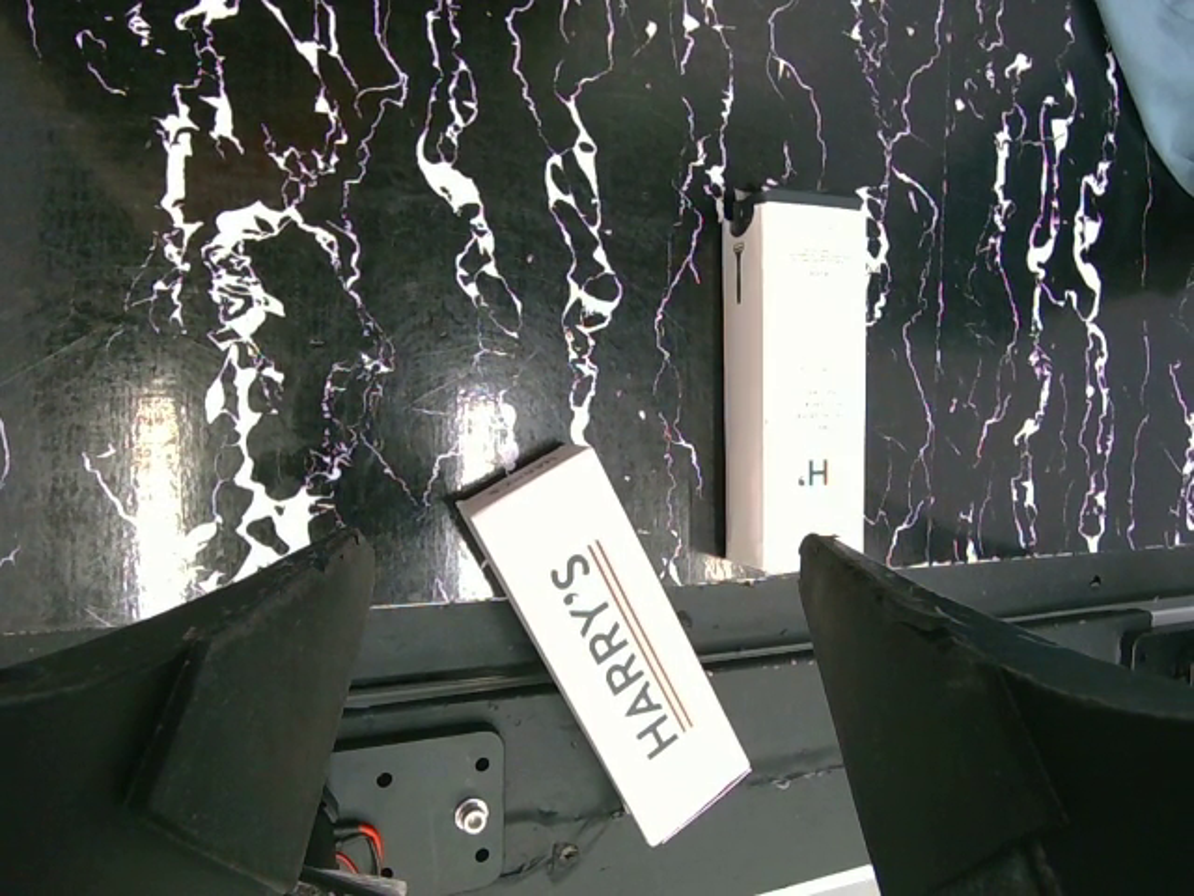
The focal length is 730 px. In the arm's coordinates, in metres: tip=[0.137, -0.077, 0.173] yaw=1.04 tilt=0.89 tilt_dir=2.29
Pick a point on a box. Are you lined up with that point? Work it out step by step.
Box: pixel (556, 540)
Going straight down, the gripper lands at: (447, 484)
Offset right in the picture ≈ 0.037 m
Offset up in the picture ≈ -0.021 m
Picture right, in the arm's axes = (cos(yaw), sin(yaw)) = (cos(1.04), sin(1.04)) = (0.506, 0.862)
Picture up, in the arm's axes = (-sin(yaw), cos(yaw)) = (-0.862, 0.506)
Move = offset right · picture right + offset up · picture up = 0.037 · (0.506, 0.862) + (-0.021) · (-0.862, 0.506) = (0.037, 0.021) m
Target = tip + move = (0.137, -0.077) + (0.037, 0.021) = (0.174, -0.056) m
Length of the move = √(0.037² + 0.021²) = 0.043 m
Lined up (within 0.02 m)? 0.043 ≥ 0.02, so no
